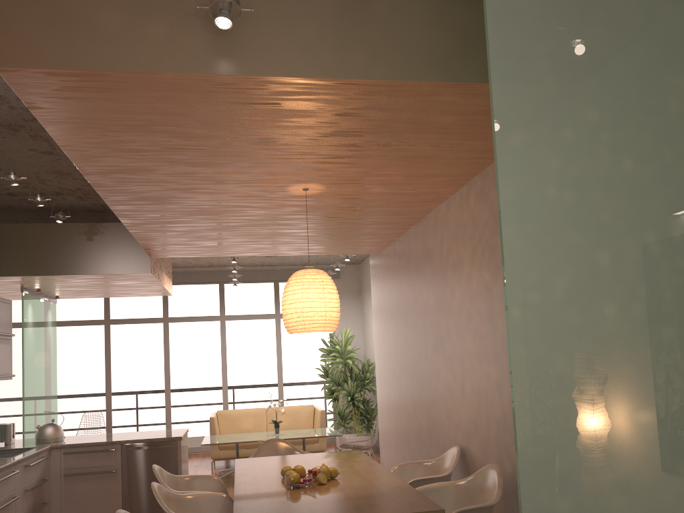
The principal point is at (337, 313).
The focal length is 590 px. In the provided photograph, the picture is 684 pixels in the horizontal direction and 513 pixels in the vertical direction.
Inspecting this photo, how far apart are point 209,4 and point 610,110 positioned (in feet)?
5.24

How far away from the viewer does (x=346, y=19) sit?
261 cm

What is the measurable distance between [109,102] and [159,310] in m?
8.41

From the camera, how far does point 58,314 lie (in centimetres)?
1048

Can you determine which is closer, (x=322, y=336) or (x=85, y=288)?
(x=85, y=288)

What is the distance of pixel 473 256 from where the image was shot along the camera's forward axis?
13.7 ft

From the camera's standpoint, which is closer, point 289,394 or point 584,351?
point 584,351

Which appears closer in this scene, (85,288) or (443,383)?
(443,383)

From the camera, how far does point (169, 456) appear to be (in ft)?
18.7

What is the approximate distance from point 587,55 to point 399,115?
58.8 inches

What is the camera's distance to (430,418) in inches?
207

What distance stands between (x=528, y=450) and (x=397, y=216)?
3.88 m

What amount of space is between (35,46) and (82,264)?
4350 mm

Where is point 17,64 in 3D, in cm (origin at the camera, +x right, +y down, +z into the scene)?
(-128, -100, 236)

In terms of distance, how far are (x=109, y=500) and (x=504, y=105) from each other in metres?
5.33

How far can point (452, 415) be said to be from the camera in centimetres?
471

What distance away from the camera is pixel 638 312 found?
1.55 m

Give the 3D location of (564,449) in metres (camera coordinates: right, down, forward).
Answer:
(0.57, 0.34, 1.49)

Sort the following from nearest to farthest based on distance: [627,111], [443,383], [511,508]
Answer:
[627,111] < [511,508] < [443,383]

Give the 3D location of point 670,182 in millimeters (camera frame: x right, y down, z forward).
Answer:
(906, -358, 1603)

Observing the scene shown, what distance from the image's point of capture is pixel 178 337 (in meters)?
10.8

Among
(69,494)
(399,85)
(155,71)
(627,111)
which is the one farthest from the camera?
(69,494)

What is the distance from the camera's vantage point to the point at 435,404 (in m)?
5.10
